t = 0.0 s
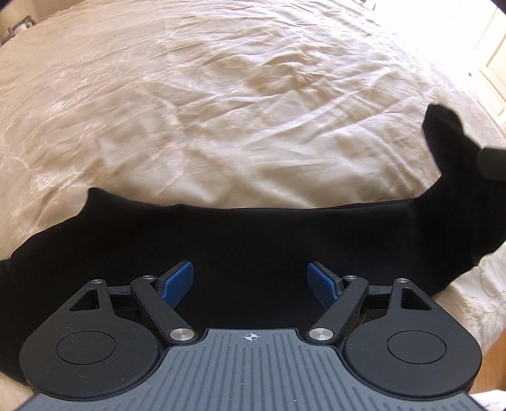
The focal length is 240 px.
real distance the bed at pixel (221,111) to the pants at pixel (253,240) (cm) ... 16.8
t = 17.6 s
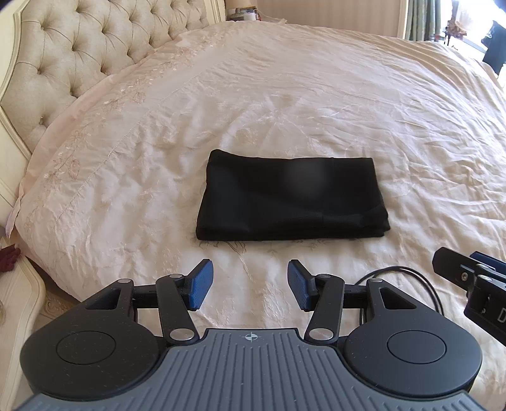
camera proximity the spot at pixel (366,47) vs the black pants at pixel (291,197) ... black pants at pixel (291,197)
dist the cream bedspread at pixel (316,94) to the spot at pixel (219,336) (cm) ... 65.3
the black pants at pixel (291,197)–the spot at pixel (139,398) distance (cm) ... 35.1
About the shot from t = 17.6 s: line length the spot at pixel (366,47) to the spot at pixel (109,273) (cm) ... 133.0
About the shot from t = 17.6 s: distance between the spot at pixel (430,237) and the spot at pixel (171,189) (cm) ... 48.0
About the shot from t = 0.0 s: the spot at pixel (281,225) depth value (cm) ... 20.4
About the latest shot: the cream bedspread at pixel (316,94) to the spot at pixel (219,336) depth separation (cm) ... 51.5
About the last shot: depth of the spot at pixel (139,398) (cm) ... 3.5
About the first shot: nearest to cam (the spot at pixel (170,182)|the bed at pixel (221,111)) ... spot at pixel (170,182)
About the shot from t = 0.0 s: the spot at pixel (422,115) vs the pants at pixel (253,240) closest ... pants at pixel (253,240)
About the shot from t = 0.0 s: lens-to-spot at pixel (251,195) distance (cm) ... 22.4
